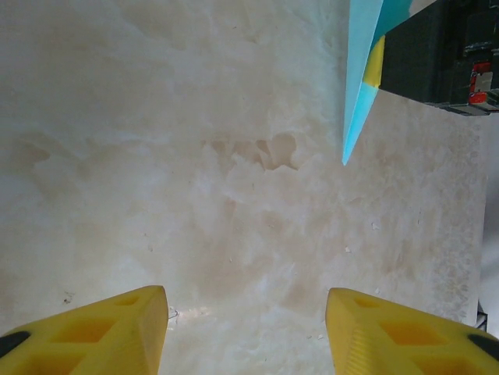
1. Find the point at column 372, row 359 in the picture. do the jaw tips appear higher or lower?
Higher.
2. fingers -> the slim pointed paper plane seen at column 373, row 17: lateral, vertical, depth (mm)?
90 millimetres right, 87 millimetres up and 181 millimetres forward.
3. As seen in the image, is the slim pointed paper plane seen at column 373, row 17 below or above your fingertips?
Above.
